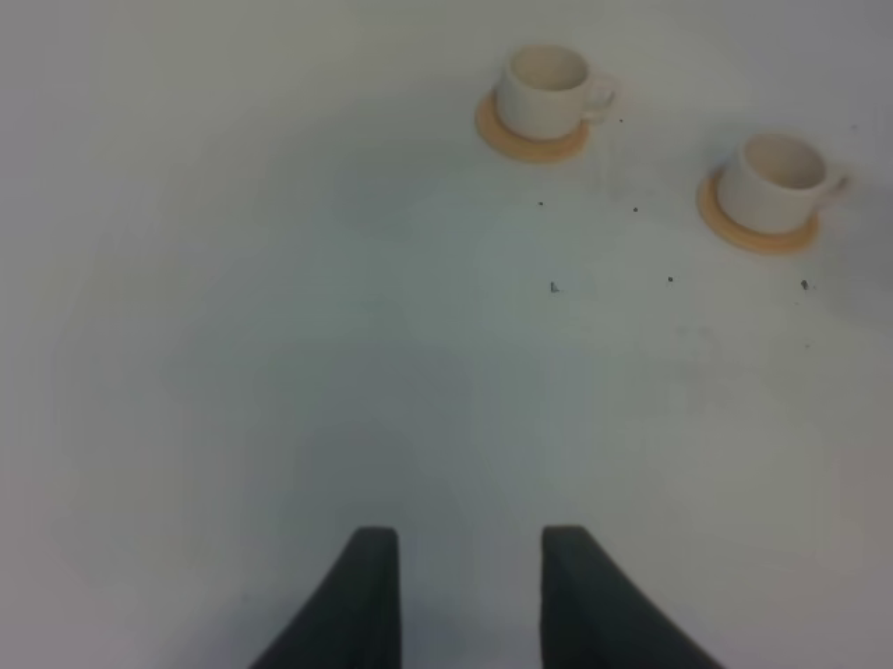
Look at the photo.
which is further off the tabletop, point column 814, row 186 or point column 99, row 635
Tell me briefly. Of point column 814, row 186 and point column 99, row 635, point column 814, row 186 is higher.
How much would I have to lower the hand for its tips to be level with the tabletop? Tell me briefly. The fingertips are 8.2 inches off the tabletop.
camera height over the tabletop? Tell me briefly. The lens's height over the tabletop is 12.8 inches.
